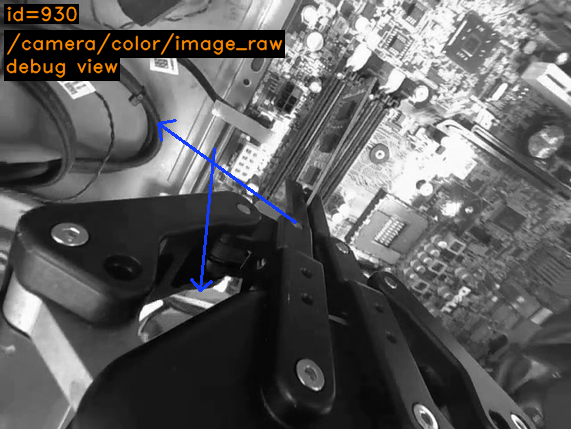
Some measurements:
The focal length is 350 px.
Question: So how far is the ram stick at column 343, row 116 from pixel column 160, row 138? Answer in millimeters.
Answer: 105 millimetres

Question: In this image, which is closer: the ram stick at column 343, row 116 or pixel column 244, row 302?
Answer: pixel column 244, row 302

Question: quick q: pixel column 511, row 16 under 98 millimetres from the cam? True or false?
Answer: false

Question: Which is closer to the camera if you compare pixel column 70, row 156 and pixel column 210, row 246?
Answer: pixel column 210, row 246

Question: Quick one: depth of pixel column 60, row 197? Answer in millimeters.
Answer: 219 millimetres

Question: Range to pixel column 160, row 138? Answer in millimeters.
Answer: 202 millimetres

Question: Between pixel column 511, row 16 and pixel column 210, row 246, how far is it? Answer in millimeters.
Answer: 192 millimetres

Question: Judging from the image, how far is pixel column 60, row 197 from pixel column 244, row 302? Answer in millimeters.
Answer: 191 millimetres

